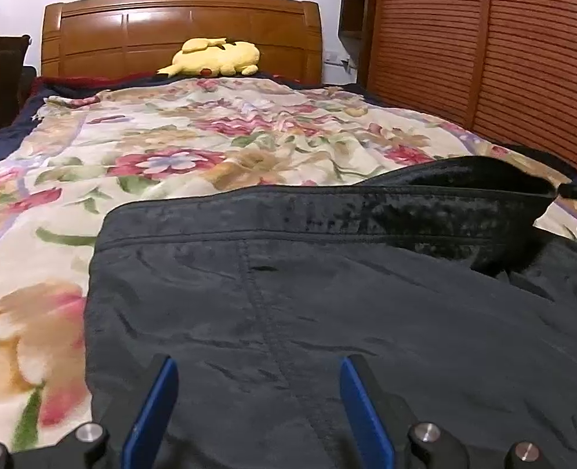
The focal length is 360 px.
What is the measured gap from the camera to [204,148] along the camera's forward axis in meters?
0.670

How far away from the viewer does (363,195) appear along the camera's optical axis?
0.916ft

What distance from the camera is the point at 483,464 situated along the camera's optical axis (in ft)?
0.204

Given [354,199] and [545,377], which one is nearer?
[545,377]

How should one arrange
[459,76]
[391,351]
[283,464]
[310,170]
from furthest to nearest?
[459,76] > [310,170] > [391,351] > [283,464]

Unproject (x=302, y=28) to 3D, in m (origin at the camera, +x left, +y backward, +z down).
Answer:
(-0.100, -1.762, -1.158)

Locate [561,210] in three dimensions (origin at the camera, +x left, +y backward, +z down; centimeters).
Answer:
(-56.8, -58.2, -6.8)

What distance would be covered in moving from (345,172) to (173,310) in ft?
1.498

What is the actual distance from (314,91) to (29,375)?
1660mm

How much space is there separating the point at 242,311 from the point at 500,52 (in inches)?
48.69

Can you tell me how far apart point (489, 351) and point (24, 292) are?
358 mm

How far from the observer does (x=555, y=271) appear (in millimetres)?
240

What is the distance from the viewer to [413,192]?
27.7 centimetres

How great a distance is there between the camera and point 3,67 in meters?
0.849

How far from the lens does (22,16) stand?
1188 mm

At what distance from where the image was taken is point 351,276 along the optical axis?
0.237 meters

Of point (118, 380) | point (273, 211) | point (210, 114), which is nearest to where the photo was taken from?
point (118, 380)

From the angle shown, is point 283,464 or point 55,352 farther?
point 55,352

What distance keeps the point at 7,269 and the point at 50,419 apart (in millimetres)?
197

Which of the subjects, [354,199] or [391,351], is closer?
[391,351]

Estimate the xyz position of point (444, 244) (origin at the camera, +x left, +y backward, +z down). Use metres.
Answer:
(-0.127, -0.270, 0.006)

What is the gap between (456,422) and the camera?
5.35 inches

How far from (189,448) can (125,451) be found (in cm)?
7.1
